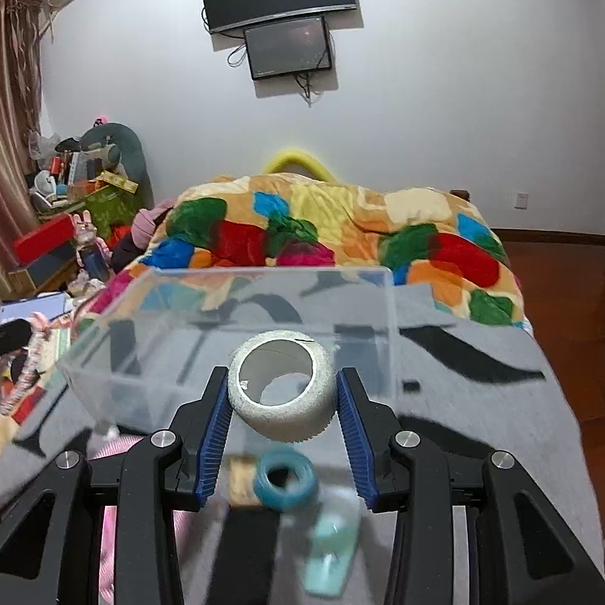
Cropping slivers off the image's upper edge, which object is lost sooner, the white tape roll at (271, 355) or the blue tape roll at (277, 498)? the white tape roll
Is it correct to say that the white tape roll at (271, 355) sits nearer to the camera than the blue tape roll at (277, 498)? yes
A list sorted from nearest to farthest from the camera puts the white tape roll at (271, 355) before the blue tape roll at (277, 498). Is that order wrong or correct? correct
